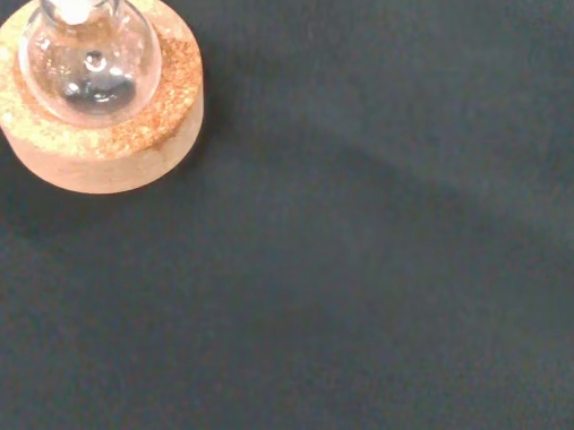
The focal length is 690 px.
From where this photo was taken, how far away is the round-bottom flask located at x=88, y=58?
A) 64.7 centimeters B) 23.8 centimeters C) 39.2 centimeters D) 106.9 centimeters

B)

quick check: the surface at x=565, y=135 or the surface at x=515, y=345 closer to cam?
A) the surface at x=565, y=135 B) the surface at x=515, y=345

B)

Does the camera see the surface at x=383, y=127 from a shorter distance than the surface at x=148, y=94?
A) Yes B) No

B)

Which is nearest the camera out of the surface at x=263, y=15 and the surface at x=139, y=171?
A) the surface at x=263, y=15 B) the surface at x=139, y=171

B)

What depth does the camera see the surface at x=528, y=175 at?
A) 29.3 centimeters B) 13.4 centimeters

A)

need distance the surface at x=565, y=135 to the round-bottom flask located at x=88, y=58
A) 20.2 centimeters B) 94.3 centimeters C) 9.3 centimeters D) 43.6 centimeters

A)

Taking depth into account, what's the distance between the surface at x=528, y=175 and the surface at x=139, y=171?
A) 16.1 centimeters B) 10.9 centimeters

A)

